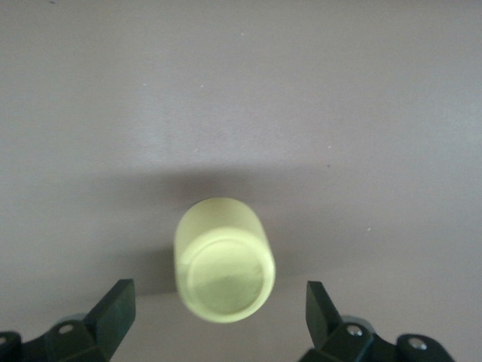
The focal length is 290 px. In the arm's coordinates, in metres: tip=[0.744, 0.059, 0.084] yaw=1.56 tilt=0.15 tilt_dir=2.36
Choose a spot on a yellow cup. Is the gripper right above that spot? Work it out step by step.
Yellow cup: at (223, 256)
Where the gripper would land: (223, 286)
Gap right in the picture: about 0.000 m
Gap up in the picture: about 0.018 m
Picture right, in the arm's axes = (cos(yaw), sin(yaw)) = (cos(1.56), sin(1.56)) = (0.011, 1.000)
Picture up, in the arm's axes = (-sin(yaw), cos(yaw)) = (-1.000, 0.011)
Move = gap right * picture right + gap up * picture up = 0.000 * (0.011, 1.000) + 0.018 * (-1.000, 0.011) = (-0.018, 0.000) m
New position = tip + move = (0.744, 0.059) + (-0.018, 0.000) = (0.726, 0.059) m
Distance to move = sqrt((-0.018)^2 + 0.000^2) = 0.018 m
Lined up (within 0.02 m)? 0.018 < 0.02, so yes
